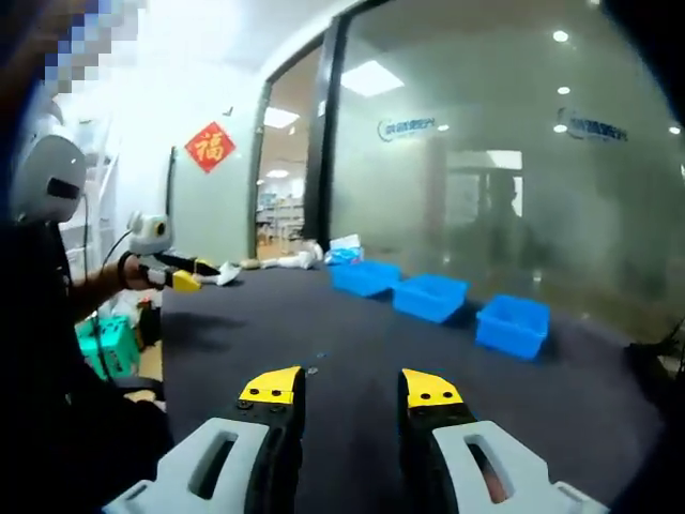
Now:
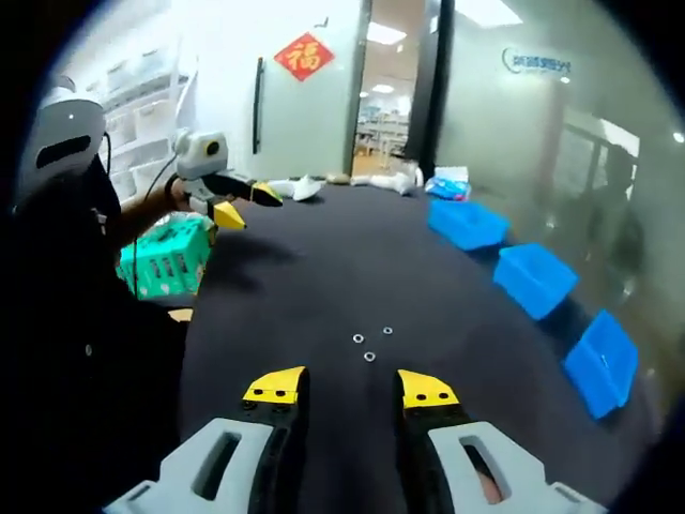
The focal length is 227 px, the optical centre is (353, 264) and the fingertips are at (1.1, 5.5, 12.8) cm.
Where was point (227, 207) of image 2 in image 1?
[183, 274]
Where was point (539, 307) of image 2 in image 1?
[440, 314]
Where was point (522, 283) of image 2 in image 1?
[420, 302]
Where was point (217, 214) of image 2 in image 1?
[176, 281]
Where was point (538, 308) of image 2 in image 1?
[440, 315]
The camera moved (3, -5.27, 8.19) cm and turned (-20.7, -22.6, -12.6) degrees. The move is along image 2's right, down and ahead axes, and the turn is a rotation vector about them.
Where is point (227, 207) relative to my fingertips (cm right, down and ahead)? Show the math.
In image 1: (183, 274)
Lens distortion: too large to triangulate
Depth ≈ 24.9 cm
Right of the camera ≈ -15.9 cm
Down from the camera ≈ -7.3 cm
From the fingertips = (right, down, depth) − fingertips = (-15.9, -7.3, 24.9) − (1.1, 5.5, 12.8) = (-17.0, -12.8, 12.1) cm
Is that point where the fingertips would close? no
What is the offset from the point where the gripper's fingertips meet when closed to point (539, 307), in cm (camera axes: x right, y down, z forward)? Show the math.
In image 1: (440, 314)
Lens distortion: too large to triangulate
Depth ≈ 23.2 cm
Right of the camera ≈ 26.0 cm
Down from the camera ≈ 6.0 cm
From the fingertips = (right, down, depth) − fingertips = (26.0, 6.0, 23.2) − (1.1, 5.5, 12.8) = (24.9, 0.5, 10.4) cm
Is that point where the fingertips would close? no
